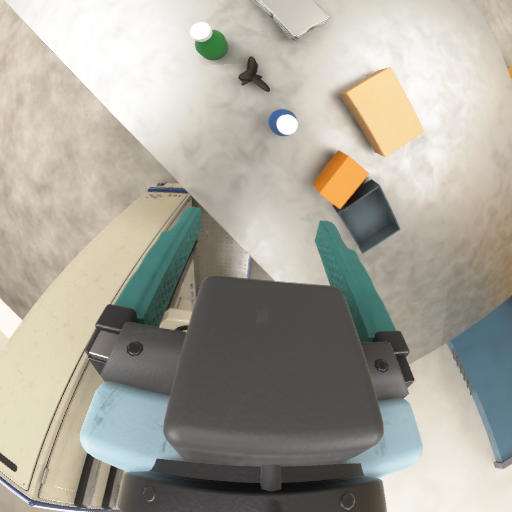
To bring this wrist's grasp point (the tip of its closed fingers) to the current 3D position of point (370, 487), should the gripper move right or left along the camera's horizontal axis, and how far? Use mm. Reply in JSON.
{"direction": "right", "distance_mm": 18}

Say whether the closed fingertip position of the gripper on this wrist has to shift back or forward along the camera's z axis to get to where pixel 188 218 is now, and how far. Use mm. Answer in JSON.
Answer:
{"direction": "back", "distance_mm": 23}

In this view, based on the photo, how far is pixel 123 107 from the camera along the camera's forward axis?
43.5 centimetres

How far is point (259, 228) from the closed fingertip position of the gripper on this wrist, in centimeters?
44.2

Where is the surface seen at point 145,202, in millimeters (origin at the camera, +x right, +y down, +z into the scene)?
(-507, -245, 1028)

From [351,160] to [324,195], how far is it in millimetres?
92

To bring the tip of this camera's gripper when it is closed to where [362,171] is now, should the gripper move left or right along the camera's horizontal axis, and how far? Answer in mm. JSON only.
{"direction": "right", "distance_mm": 213}

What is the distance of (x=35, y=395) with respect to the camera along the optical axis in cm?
27.4

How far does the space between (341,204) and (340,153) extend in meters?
0.11

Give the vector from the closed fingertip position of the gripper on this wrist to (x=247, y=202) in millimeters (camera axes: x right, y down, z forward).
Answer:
(-23, -104, 402)

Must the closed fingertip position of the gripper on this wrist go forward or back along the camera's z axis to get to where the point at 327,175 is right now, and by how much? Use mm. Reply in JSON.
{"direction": "forward", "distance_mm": 312}

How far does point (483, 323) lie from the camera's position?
1577mm

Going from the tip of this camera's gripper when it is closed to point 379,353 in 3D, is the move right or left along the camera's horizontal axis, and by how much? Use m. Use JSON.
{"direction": "right", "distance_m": 0.034}

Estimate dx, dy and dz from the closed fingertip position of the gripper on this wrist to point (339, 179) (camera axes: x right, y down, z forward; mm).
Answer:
(165, -132, 289)

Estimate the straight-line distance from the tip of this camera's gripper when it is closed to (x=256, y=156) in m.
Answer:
0.39

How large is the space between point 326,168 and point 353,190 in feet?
0.27

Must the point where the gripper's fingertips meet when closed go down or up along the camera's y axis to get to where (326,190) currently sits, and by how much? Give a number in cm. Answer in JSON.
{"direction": "up", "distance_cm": 11.1}

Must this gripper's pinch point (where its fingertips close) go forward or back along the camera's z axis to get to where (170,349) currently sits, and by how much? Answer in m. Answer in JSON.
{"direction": "back", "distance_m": 0.110}

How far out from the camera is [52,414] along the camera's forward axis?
0.26m

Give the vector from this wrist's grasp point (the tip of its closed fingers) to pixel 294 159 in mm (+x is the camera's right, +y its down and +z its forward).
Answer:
(83, -191, 342)
